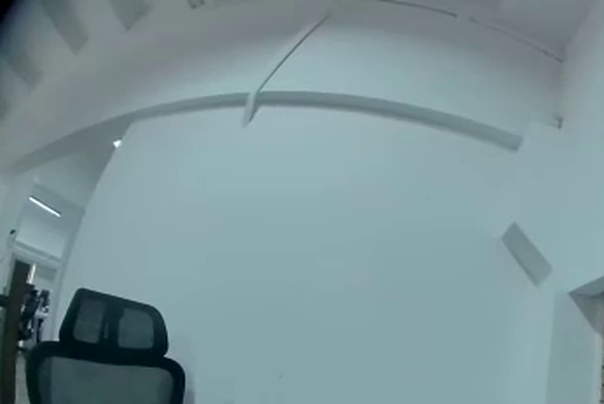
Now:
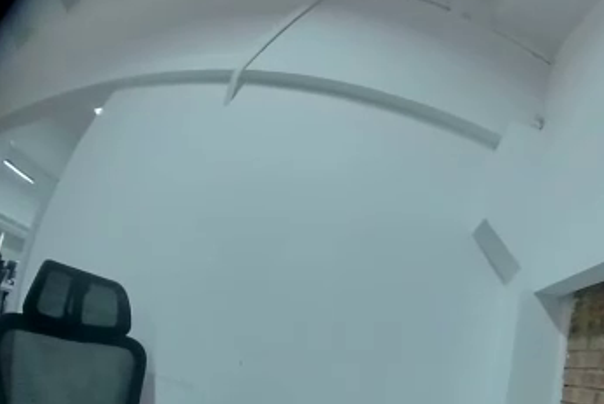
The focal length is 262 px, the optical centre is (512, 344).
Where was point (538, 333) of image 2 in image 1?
[574, 333]
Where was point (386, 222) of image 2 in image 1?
[416, 232]
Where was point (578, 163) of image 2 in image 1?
[603, 159]
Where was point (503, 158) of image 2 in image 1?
[525, 159]
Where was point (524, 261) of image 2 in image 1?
[555, 262]
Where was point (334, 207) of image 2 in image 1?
[363, 220]
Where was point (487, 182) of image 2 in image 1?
[512, 185]
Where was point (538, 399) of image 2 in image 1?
[577, 400]
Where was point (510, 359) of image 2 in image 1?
[548, 361]
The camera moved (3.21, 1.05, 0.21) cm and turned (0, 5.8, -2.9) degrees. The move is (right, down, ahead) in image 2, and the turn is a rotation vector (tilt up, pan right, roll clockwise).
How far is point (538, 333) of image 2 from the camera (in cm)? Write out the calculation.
In image 1: (574, 333)
Lens distortion: small
With the camera's turn undone = (574, 333) rotated by (0, -5.8, 2.9) degrees = (547, 336)
Parallax in x = 547 − 538 = 9 px, too small to triangulate
Estimated depth ≈ 89.1 cm
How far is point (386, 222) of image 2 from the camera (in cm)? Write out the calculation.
In image 1: (416, 232)
Lens distortion: too large to triangulate
Estimated depth ≈ 81.2 cm
